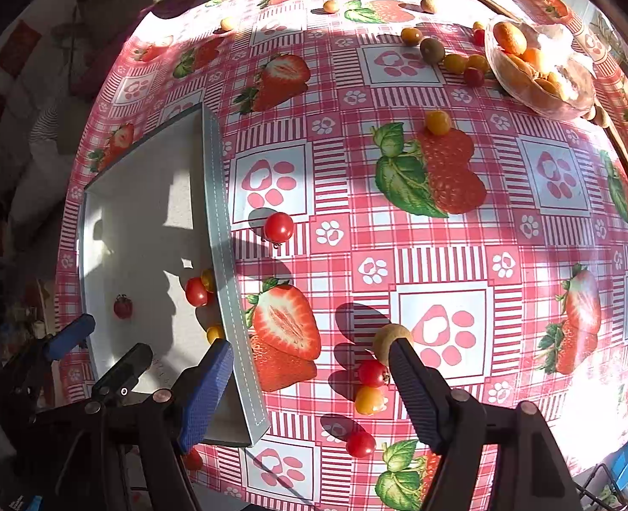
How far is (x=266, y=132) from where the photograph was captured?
217mm

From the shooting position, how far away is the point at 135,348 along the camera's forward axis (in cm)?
13.5

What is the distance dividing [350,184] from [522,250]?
142mm

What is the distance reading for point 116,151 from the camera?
28.4 centimetres

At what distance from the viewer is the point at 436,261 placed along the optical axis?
0.169 m

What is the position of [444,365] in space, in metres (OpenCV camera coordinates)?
(0.092, 0.076, 0.157)

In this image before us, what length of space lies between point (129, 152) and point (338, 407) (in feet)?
1.077

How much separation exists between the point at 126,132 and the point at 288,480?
1.575 ft

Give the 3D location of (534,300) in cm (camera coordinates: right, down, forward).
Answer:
(16.6, 2.9, 14.4)

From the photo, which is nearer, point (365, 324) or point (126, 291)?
point (365, 324)

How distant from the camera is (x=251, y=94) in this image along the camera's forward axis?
23.3 cm

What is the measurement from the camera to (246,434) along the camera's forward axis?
6.53 inches

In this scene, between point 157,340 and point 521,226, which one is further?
point 157,340

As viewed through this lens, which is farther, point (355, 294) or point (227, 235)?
point (227, 235)

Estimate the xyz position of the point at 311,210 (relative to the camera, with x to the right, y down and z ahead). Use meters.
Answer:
(-0.002, -0.034, 0.197)

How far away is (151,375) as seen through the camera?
0.696 feet

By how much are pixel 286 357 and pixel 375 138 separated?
0.184 m

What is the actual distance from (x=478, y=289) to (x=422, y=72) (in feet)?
0.662

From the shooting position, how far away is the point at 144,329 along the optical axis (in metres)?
0.221

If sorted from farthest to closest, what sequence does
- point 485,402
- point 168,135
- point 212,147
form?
1. point 168,135
2. point 212,147
3. point 485,402

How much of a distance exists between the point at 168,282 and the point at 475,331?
260 mm

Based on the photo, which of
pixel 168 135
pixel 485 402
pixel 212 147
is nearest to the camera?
pixel 485 402

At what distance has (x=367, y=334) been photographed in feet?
0.573
